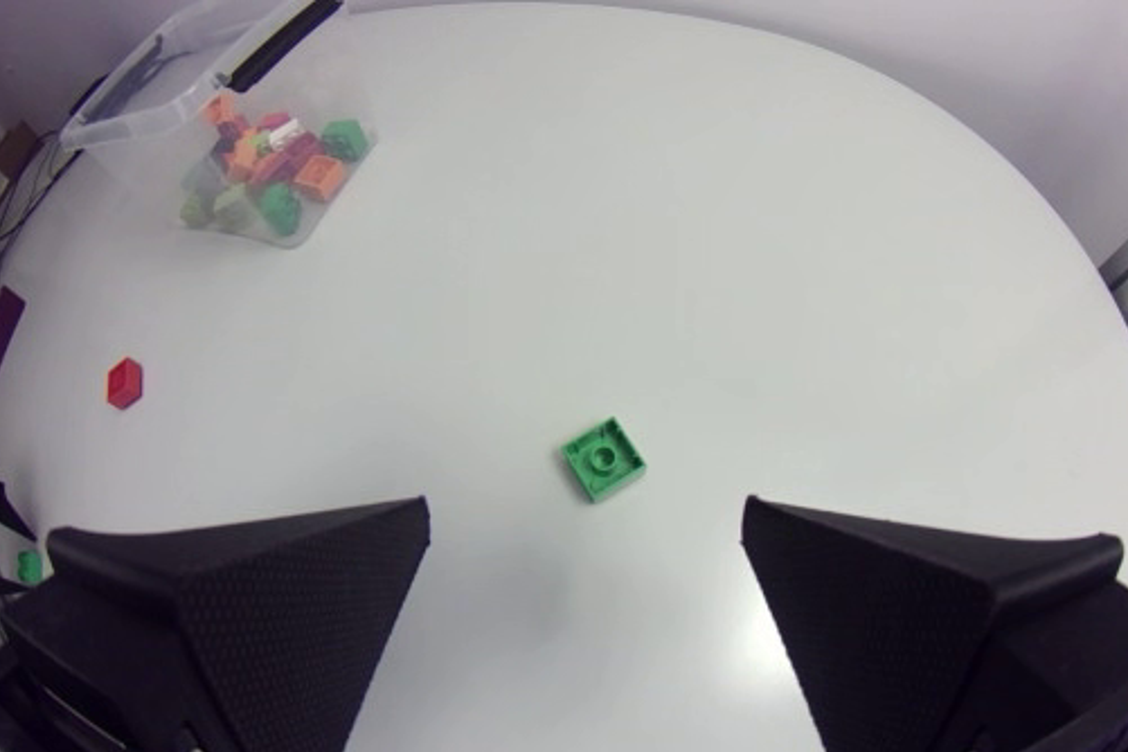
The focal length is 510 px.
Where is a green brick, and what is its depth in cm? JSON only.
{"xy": [600, 453], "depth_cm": 26.8}
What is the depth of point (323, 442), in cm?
29.0
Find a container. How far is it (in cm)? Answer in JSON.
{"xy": [219, 124], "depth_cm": 22.4}
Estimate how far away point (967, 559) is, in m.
0.047
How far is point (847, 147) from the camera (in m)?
0.370
